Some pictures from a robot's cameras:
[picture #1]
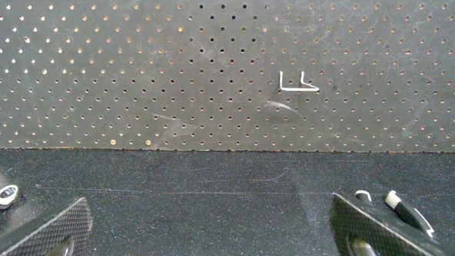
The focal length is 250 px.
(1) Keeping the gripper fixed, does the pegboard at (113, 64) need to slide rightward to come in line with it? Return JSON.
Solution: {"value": true}
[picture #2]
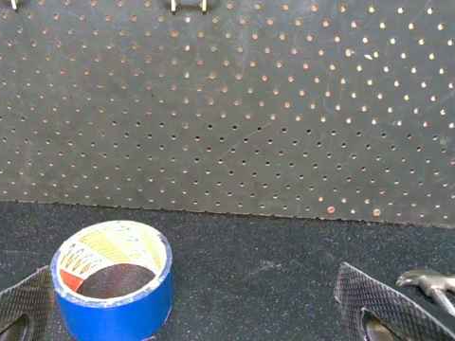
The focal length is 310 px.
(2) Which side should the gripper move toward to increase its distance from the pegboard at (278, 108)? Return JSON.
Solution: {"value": "left"}
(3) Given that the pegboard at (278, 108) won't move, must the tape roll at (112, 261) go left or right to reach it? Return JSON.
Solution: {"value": "right"}
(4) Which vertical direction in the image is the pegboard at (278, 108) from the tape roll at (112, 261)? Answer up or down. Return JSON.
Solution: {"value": "up"}
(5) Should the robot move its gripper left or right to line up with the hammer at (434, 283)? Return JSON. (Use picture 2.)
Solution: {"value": "right"}
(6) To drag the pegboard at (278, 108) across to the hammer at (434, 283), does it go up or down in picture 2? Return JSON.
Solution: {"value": "down"}
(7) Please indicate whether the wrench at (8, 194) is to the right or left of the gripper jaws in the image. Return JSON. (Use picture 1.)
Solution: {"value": "left"}
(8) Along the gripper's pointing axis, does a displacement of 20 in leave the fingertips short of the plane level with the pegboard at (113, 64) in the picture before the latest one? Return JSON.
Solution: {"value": false}
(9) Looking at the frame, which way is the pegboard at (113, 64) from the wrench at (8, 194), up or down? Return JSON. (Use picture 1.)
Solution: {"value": "up"}
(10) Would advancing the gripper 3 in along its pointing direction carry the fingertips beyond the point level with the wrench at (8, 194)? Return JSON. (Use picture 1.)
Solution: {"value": false}
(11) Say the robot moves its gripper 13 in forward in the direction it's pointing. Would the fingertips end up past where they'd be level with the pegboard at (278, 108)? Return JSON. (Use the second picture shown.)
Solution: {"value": true}
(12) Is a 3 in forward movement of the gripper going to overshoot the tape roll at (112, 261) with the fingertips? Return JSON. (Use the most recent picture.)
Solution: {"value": false}
